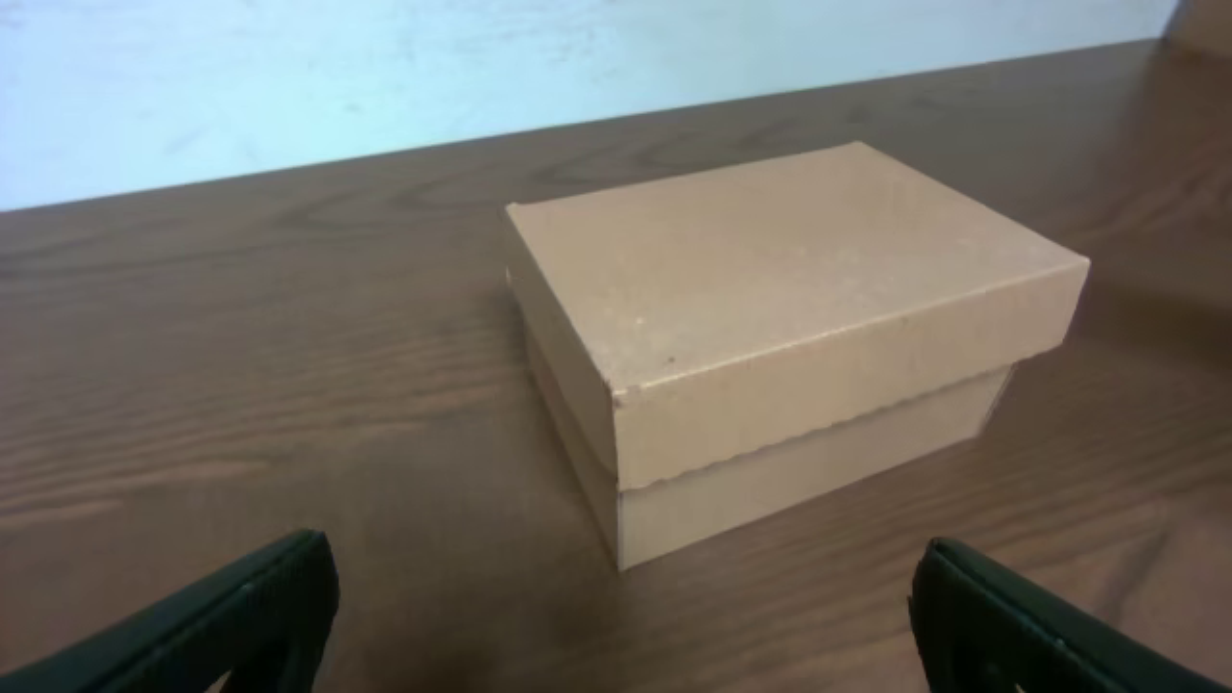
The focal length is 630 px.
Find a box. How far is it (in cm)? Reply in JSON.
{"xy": [790, 307], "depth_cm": 22.1}
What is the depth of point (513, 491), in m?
0.286
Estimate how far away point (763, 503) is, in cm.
26.8
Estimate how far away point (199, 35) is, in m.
0.474
